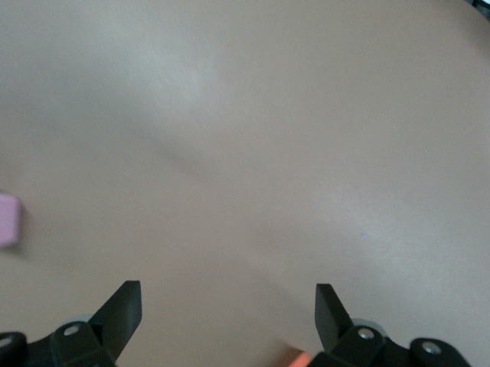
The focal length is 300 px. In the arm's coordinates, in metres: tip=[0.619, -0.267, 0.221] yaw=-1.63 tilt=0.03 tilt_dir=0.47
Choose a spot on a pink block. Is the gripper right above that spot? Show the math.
Pink block: pixel (7, 220)
Spot straight below the gripper: (242, 222)
Error right in the image ≈ -0.307 m
Error up in the image ≈ 0.010 m
Image right, in the arm's axes = (cos(yaw), sin(yaw)) = (cos(-1.63), sin(-1.63)) = (-0.059, -0.998)
Image up, in the arm's axes = (-sin(yaw), cos(yaw)) = (0.998, -0.059)
Move = error right × image right + error up × image up = -0.307 × (-0.059, -0.998) + 0.010 × (0.998, -0.059) = (0.028, 0.306) m
Target = tip + move = (0.619, -0.267) + (0.028, 0.306) = (0.647, 0.039) m
Length of the move = √(0.028² + 0.306²) = 0.307 m
Lined up (within 0.02 m)? 0.307 ≥ 0.02, so no
